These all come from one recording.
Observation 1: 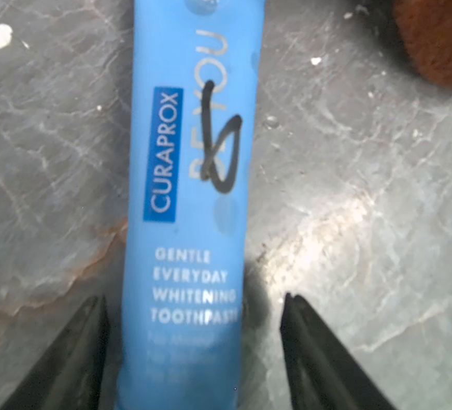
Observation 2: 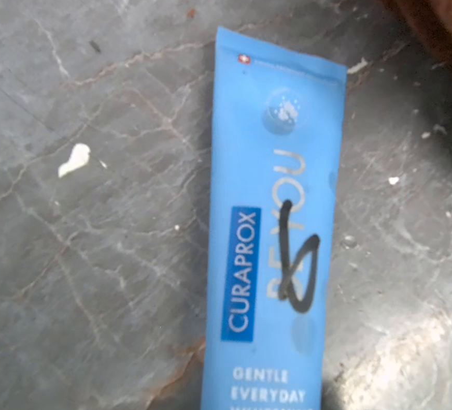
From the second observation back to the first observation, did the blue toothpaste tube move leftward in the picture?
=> yes
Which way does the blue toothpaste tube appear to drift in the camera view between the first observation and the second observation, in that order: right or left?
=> right
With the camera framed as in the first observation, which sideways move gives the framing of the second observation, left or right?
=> left
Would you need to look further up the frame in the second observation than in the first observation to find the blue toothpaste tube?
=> no
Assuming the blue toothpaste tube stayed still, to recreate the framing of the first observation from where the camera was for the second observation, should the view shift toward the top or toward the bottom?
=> toward the bottom
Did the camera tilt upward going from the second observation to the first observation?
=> no
